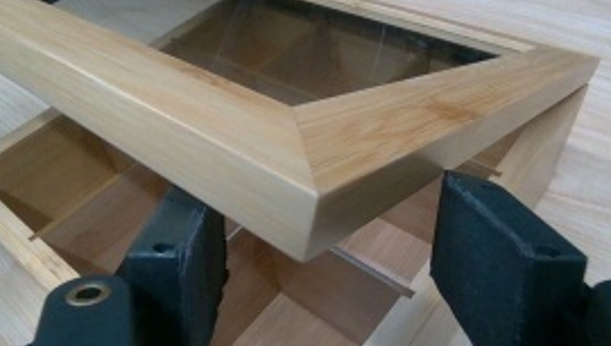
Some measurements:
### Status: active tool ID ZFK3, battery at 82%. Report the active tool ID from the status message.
The active tool ID is ZFK3.

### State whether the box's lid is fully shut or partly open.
Partly open

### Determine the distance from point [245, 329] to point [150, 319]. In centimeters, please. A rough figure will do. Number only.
18

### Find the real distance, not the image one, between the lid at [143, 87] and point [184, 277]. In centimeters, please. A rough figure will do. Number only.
4

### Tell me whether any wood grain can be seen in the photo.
Yes, wood grain can be seen.

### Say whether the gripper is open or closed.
Open

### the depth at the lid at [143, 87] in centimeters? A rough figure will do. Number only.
9

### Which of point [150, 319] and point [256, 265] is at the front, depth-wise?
point [150, 319]

